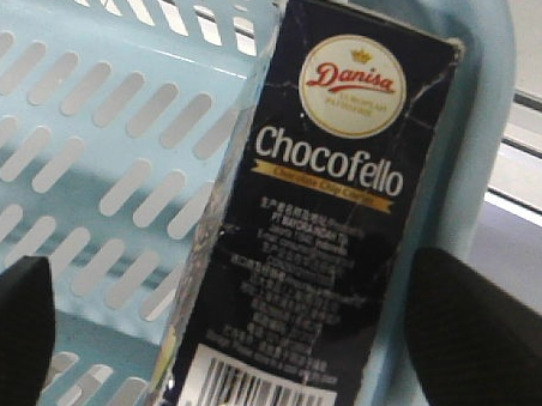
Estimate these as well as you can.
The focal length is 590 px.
[request] Q: lateral offset of the basket from the end effector's fingertips.
[reply] Left by 85 millimetres
[request] To center the gripper's aim on the basket, which vertical direction in the camera picture?
[reply] Up
[request] Along the gripper's pointing direction, would the basket lie beyond a 80 millimetres advance? Yes or no?
[reply] Yes
